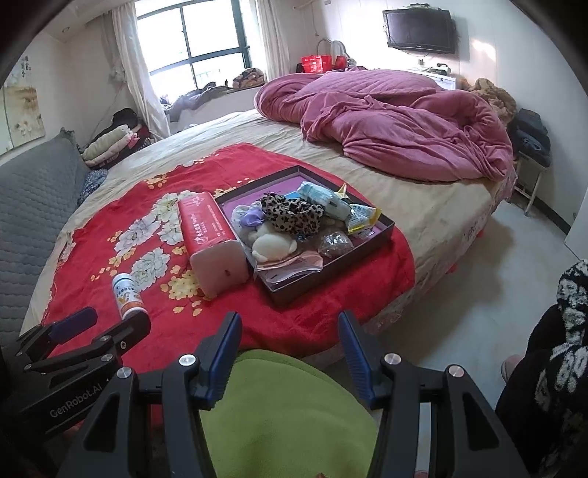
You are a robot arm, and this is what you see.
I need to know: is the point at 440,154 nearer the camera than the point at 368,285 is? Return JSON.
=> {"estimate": false}
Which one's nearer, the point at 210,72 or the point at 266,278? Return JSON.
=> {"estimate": "point at 266,278"}
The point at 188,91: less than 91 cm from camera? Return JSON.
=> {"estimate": false}
